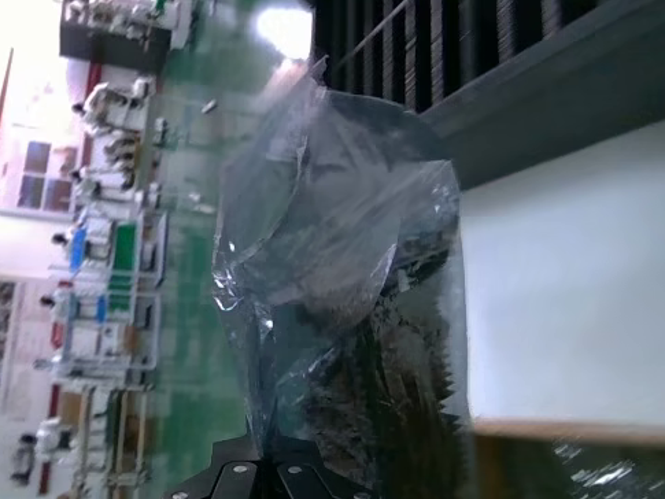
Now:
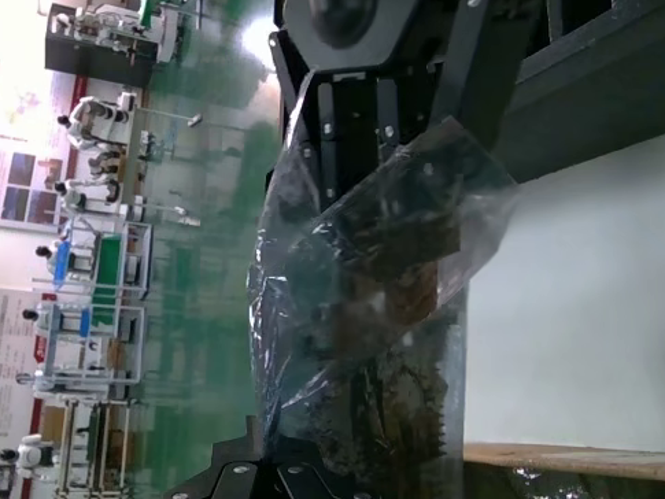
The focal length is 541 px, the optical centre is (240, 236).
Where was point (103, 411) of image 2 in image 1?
[120, 397]
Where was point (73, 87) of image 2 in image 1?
[87, 74]
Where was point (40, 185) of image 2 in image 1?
[55, 173]
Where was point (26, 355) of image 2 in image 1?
[44, 341]
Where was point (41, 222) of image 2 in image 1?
[57, 210]
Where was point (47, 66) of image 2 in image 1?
[61, 54]
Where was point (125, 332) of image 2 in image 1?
[141, 319]
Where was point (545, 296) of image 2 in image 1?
[583, 272]
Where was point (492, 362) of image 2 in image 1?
[526, 340]
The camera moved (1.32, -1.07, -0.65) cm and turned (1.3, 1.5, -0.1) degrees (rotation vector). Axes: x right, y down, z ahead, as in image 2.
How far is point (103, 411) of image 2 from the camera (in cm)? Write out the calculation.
Match in image 1: (120, 397)
Lens distortion: small
With the camera's turn undone = (120, 397) rotated by (-1.3, -1.5, 0.1) degrees = (104, 411)
Disparity in x = 104 - 103 = 1 px, too small to triangulate
Estimated depth ≈ 617.0 cm
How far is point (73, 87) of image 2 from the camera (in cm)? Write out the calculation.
Match in image 1: (87, 74)
Lens distortion: small
With the camera's turn undone = (87, 74) rotated by (-1.3, -1.5, 0.1) degrees = (73, 86)
Disparity in y = 86 - 87 = -1 px, too small to triangulate
Estimated depth ≈ 825.7 cm
